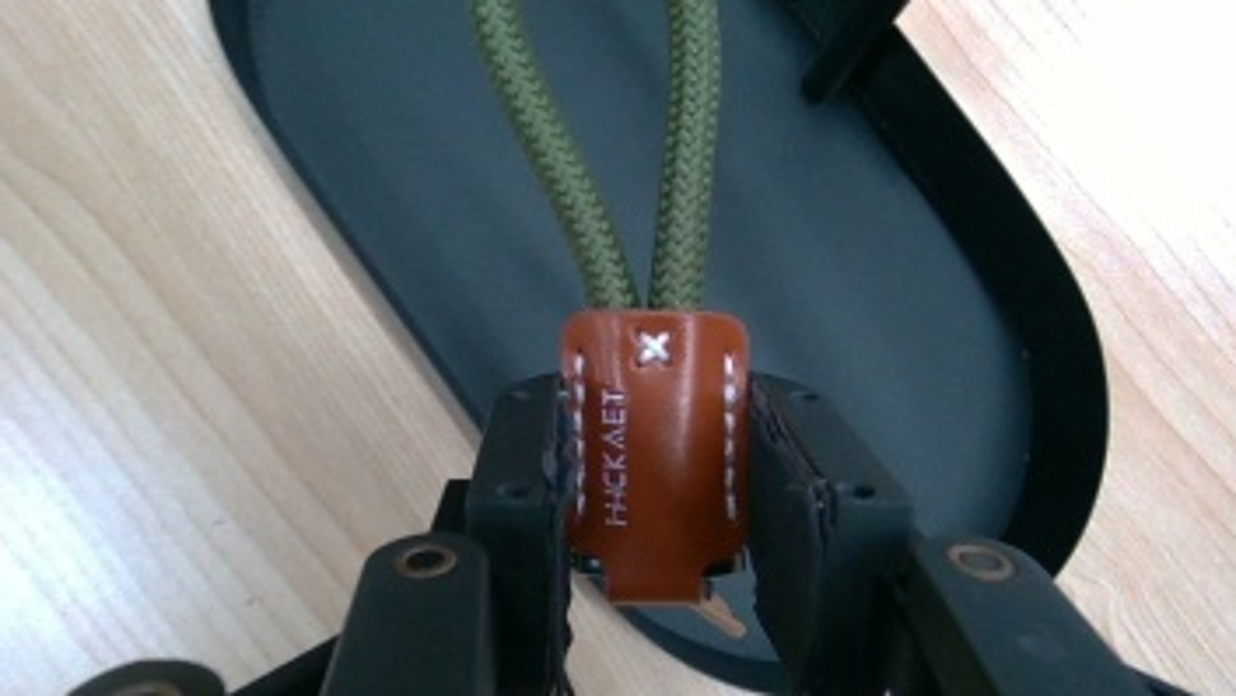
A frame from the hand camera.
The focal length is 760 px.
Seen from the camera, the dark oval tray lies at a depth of 22.9cm.
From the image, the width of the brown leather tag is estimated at 1.9cm.
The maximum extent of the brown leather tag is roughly 3.1cm.
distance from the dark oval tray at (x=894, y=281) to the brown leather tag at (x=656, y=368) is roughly 17.2cm
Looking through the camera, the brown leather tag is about 8.2cm away.
